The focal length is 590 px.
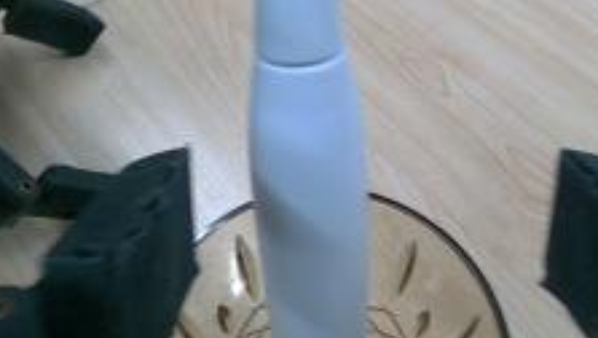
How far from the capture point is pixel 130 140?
273mm

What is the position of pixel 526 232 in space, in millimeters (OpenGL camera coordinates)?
(96, -27, -243)

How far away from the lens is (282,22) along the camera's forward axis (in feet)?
0.302

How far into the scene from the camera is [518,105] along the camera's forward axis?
0.907ft

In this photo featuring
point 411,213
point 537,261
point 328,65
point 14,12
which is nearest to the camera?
point 328,65

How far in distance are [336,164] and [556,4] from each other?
0.263 m

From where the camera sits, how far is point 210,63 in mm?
295

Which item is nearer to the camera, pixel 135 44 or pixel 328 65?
pixel 328 65

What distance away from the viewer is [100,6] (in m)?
0.319

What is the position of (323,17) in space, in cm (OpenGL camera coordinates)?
(0.4, 2.4, -9.2)

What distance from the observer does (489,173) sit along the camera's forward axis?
0.846 ft

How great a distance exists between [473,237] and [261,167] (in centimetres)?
15.8

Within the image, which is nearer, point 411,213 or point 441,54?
point 411,213

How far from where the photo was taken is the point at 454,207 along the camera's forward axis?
0.249 m

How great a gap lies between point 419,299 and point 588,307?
0.069 m

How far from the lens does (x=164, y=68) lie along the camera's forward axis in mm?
294

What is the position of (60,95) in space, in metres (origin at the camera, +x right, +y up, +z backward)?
(-0.116, 0.036, -0.288)

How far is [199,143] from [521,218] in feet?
0.481

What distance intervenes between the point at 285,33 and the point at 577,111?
0.744 feet

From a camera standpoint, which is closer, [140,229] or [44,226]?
[140,229]

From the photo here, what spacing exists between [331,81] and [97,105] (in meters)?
0.213

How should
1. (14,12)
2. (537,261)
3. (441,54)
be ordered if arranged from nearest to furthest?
(537,261)
(14,12)
(441,54)

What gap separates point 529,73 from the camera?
0.287 meters
